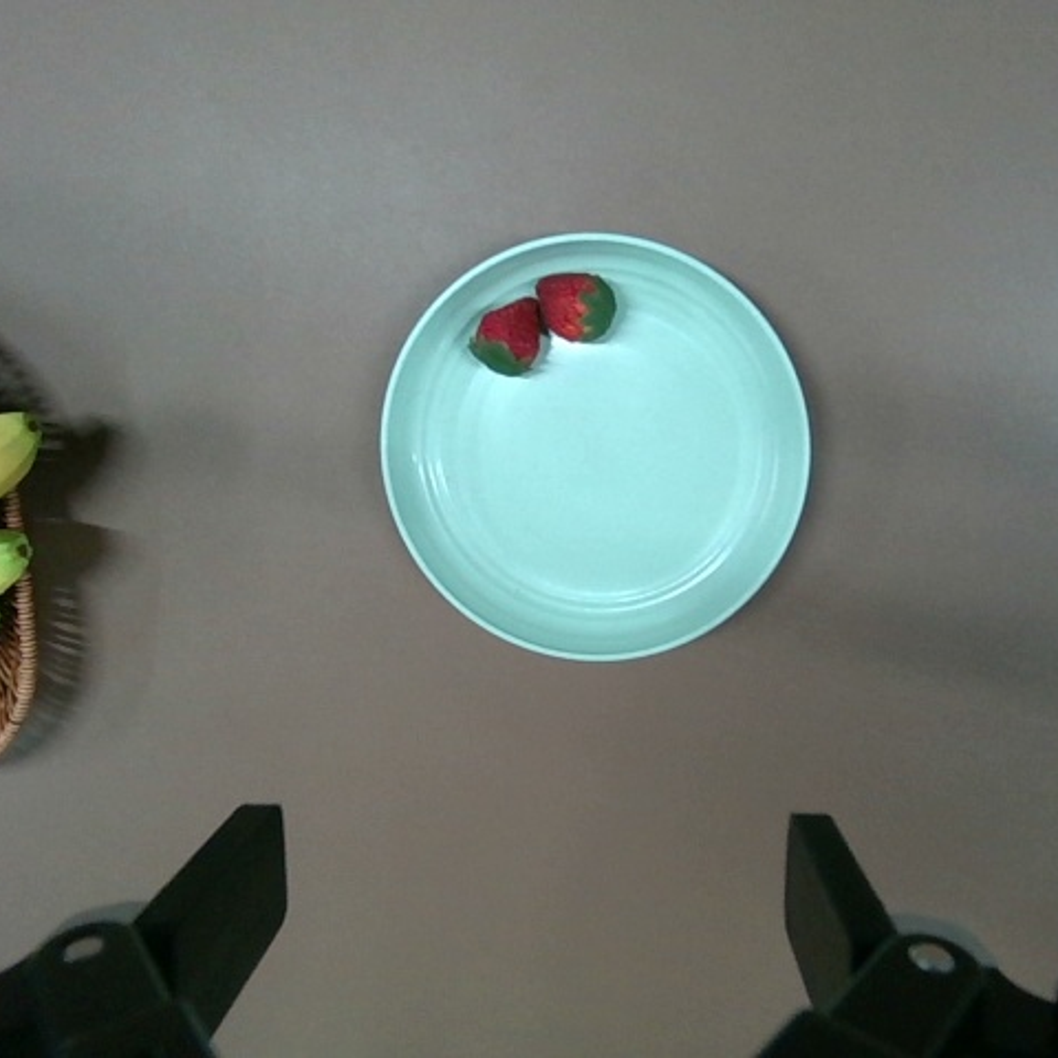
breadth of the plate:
19.8 cm
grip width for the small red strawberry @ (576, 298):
3.3 cm
